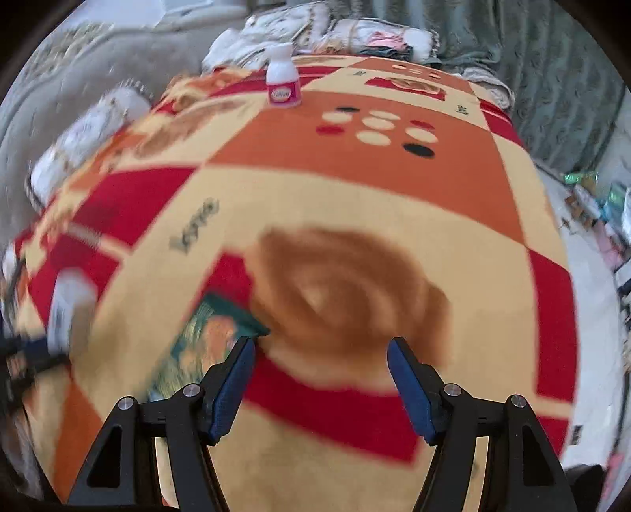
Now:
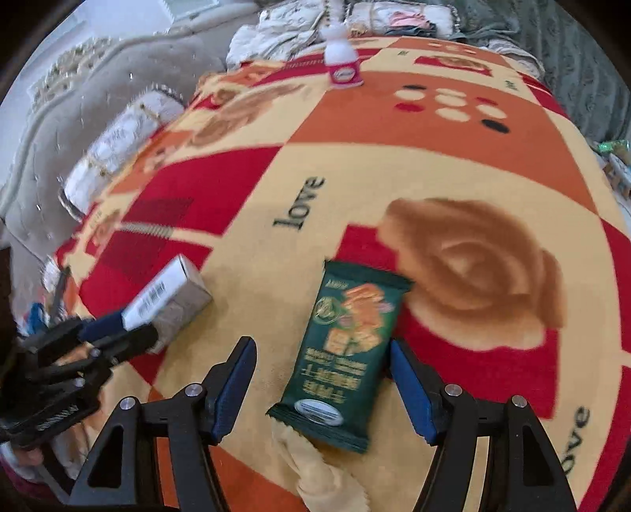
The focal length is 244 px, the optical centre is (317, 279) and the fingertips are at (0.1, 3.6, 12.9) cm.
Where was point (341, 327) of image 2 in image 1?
[194, 351]
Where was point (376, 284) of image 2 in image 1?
[231, 312]
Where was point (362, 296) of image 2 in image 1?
[217, 323]
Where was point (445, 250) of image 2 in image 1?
[306, 281]
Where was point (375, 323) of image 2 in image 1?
[220, 352]
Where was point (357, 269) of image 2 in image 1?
[219, 295]
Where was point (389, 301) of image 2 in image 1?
[239, 330]
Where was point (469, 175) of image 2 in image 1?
[361, 202]
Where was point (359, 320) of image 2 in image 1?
[209, 347]
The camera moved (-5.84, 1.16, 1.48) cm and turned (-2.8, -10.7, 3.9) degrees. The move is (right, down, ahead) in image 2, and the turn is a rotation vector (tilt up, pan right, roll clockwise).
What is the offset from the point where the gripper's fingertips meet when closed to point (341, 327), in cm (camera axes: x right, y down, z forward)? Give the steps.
In image 1: (194, 351)
Lens distortion: too large to triangulate
Estimated depth ≈ 11.8 cm
Right of the camera = (x - centre x) × depth / focal length = (341 - 317) × 11.8 / 244 = 1.2 cm
Down from the camera = (y - centre y) × depth / focal length = (327 - 279) × 11.8 / 244 = 2.3 cm
From the fingertips = (right, down, depth) - fingertips = (1.2, 2.3, 11.8) - (0.1, 3.6, 12.9) = (1.1, -1.3, -1.1) cm
Between the fingers? maybe
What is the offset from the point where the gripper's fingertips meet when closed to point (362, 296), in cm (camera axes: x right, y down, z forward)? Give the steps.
In image 1: (217, 323)
Lens distortion: too large to triangulate
Estimated depth ≈ 12.2 cm
Right of the camera = (x - centre x) × depth / focal length = (362 - 317) × 12.2 / 244 = 2.2 cm
Down from the camera = (y - centre y) × depth / focal length = (296 - 279) × 12.2 / 244 = 0.8 cm
From the fingertips = (right, down, depth) - fingertips = (2.2, 0.8, 12.2) - (0.1, 3.6, 12.9) = (2.1, -2.8, -0.7) cm
Between the fingers? no
